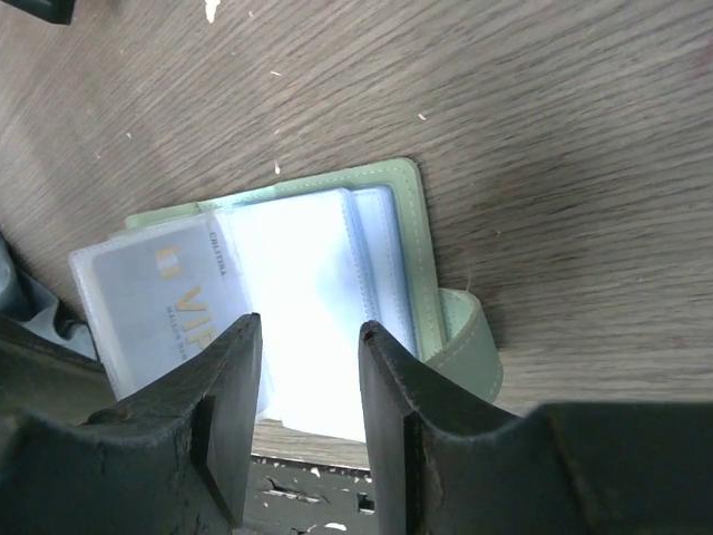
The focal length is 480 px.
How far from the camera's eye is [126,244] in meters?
0.159

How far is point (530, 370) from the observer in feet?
0.478

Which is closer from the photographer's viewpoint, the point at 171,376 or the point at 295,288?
the point at 171,376

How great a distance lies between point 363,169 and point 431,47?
40 millimetres

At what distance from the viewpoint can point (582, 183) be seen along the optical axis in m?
0.123

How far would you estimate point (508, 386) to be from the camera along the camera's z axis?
5.96 inches

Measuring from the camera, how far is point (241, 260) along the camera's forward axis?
0.616ft

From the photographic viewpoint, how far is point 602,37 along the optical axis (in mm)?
112

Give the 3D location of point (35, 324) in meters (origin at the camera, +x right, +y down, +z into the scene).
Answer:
(-0.218, 0.039, 0.308)

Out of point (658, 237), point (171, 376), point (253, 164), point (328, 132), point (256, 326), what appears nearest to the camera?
point (171, 376)

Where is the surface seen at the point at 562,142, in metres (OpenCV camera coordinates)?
(0.050, -0.031, 0.123)

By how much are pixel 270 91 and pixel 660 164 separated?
119 millimetres

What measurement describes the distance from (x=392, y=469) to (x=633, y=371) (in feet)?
0.268

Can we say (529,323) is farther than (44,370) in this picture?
No

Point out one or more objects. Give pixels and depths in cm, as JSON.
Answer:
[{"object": "grey credit card", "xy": [157, 307], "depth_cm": 16.6}]

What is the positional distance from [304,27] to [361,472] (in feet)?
0.564

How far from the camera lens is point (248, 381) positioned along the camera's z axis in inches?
4.66

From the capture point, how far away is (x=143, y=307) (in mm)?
161
